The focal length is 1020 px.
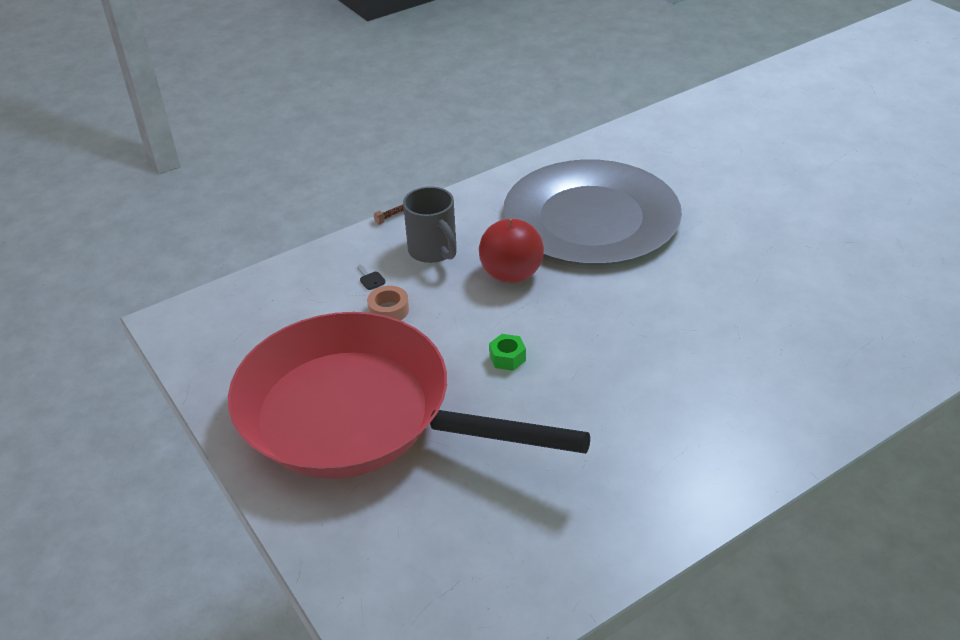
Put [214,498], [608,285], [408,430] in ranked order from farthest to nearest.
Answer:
[214,498]
[608,285]
[408,430]

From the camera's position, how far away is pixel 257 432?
1.118 metres

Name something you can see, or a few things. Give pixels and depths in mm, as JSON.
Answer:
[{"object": "nut", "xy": [507, 358], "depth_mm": 1180}]

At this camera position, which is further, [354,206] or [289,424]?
[354,206]

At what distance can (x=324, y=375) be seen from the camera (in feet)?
3.905

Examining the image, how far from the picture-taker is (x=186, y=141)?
294.0 cm

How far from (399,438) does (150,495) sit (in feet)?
3.414

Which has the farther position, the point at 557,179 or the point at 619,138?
the point at 619,138

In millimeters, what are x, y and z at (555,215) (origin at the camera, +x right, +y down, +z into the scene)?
(104, -144, 1411)

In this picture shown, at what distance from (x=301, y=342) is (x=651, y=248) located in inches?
18.40

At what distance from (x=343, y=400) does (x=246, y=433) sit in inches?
4.83

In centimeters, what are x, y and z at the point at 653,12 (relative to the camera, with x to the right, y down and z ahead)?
(58.7, -104.1, 346.4)

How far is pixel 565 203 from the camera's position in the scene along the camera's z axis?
1.431 metres

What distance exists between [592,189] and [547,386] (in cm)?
39.5

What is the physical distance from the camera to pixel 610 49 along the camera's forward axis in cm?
327.5

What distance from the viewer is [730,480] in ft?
3.478

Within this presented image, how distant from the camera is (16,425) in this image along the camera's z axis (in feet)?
6.965

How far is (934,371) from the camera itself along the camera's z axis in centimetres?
116.8
